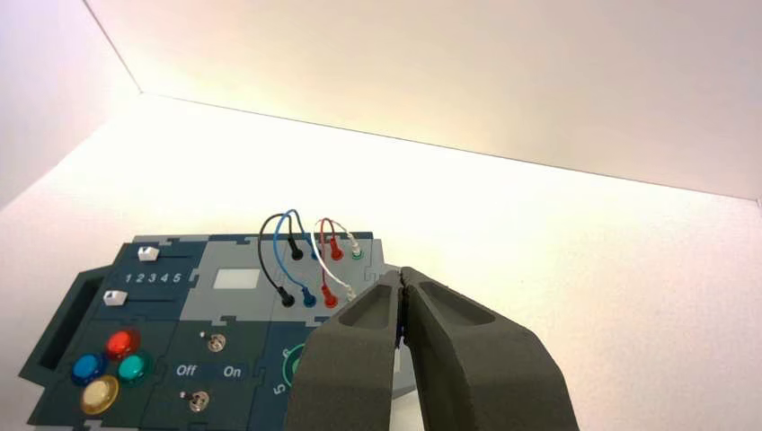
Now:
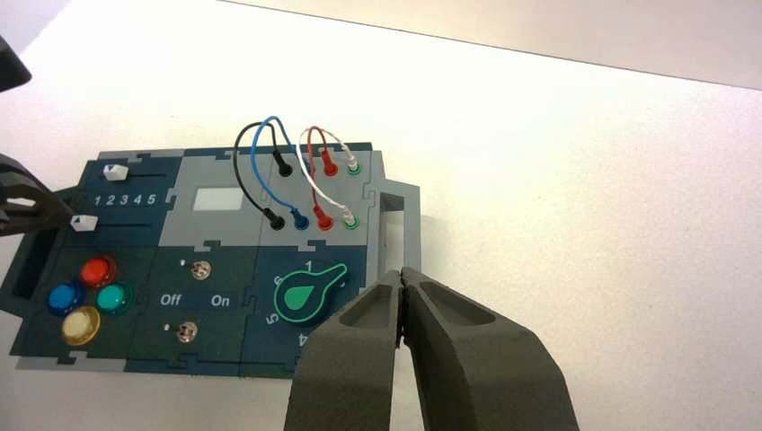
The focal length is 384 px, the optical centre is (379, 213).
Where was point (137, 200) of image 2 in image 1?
[164, 278]
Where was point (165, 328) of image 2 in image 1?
[181, 395]
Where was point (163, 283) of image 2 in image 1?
[181, 354]
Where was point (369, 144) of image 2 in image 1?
[371, 233]
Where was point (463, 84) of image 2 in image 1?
[452, 183]
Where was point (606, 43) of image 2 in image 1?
[571, 152]
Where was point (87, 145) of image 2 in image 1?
[119, 230]
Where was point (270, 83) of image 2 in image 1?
[285, 180]
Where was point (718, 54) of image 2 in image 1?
[662, 162]
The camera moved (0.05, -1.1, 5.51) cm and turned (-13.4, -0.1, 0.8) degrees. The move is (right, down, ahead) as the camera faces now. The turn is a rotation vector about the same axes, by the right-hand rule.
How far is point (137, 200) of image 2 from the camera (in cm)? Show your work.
Match in image 1: (164, 278)
Lens distortion: small
Without the rotation = (164, 278) rotated by (13.4, 0.1, -0.8) degrees = (168, 190)
Disparity in x = 168 - 137 = 31 px
Pixels from centre = 168 - 379 = -211 px
Depth = (focal length * move right - pixels from centre * move ahead) / disparity = (384 * 0.05 - (-211) * 5.51) / 31 = (19.2 - (-1162.61)) / 31 = 1181.81 / 31 = 38.1 cm
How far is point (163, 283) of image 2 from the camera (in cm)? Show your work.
Match in image 1: (181, 354)
Lens distortion: small
Without the rotation = (181, 354) rotated by (13.4, 0.1, -0.8) degrees = (194, 261)
Disparity in x = 194 - 163 = 31 px
Pixels from centre = 194 - 379 = -185 px
Depth = (focal length * move right - pixels from centre * move ahead) / disparity = (384 * 0.05 - (-185) * 5.51) / 31 = (19.2 - (-1019.35)) / 31 = 1038.55 / 31 = 33.5 cm
